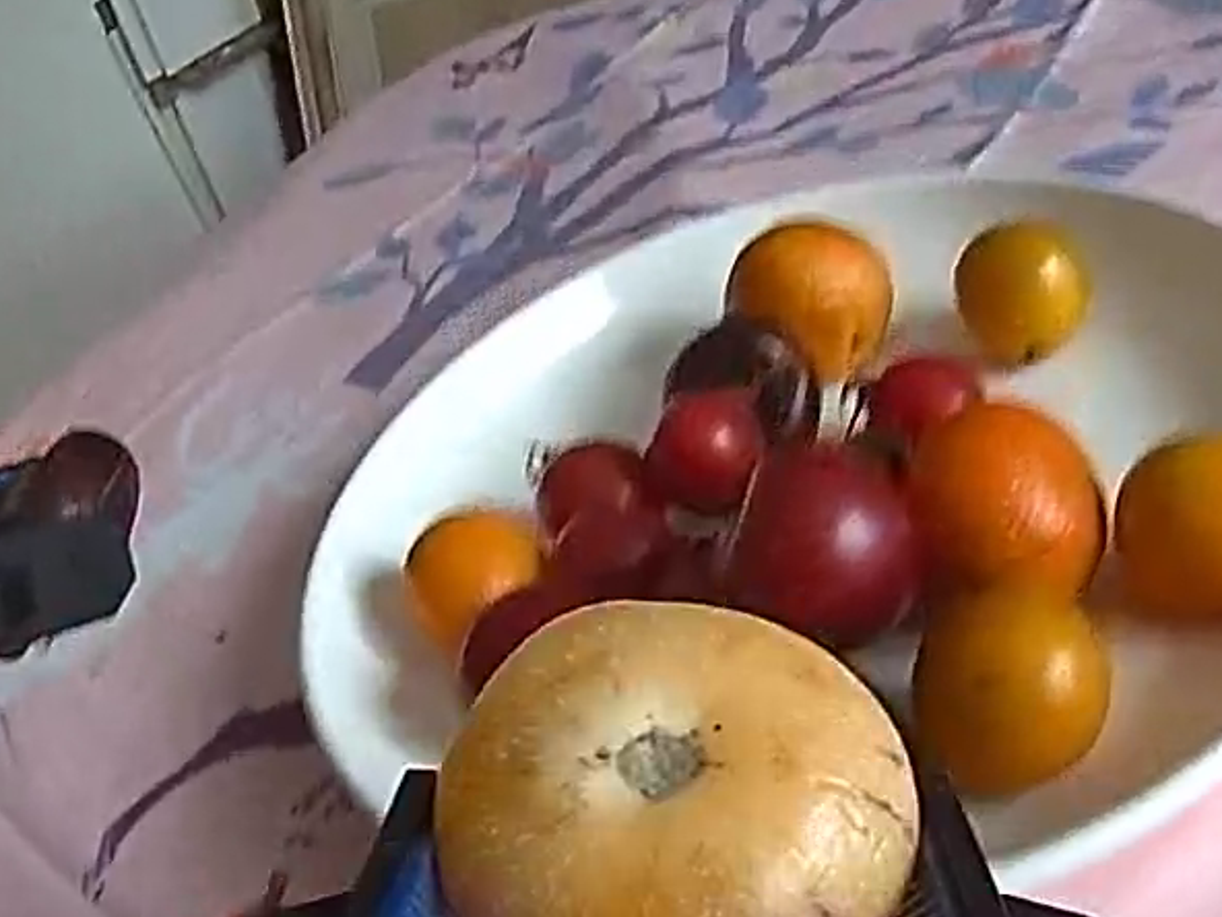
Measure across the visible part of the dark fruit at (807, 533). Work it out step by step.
Actual span ≈ 3.6 cm
Edge pixels: (743, 508), (920, 577)
Span in pixels = sqrt((920 - 743)^2 + (577 - 508)^2) = 190 px
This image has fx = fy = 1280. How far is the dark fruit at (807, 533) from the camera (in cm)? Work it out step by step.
Depth = focal length * actual span / span in pixels = 1280 * 3.6 / 190 = 24.3 cm
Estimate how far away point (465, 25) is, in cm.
144.5
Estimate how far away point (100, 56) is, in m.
1.403
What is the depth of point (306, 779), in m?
0.304
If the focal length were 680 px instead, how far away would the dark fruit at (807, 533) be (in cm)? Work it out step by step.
Depth = focal length * actual span / span in pixels = 680 * 3.6 / 190 = 12.9 cm
